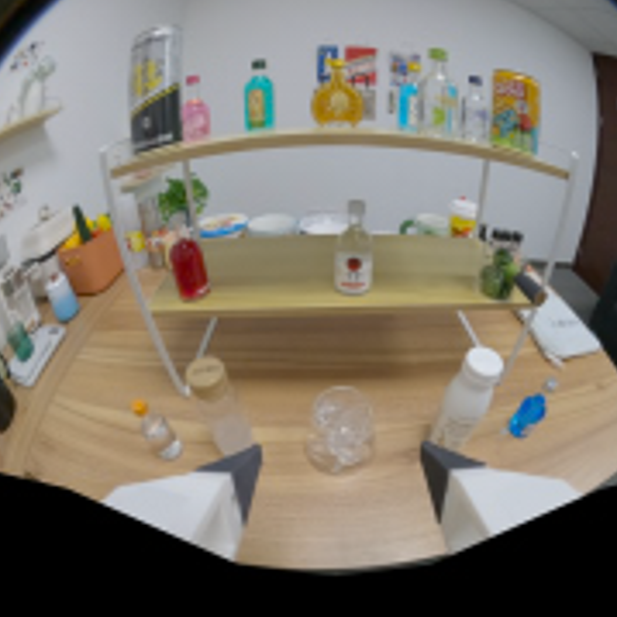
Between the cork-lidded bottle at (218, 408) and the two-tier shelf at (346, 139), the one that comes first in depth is the two-tier shelf.
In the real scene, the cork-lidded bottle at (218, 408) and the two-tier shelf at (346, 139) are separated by 261 mm, point to point.
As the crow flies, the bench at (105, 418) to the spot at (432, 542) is 478 mm.
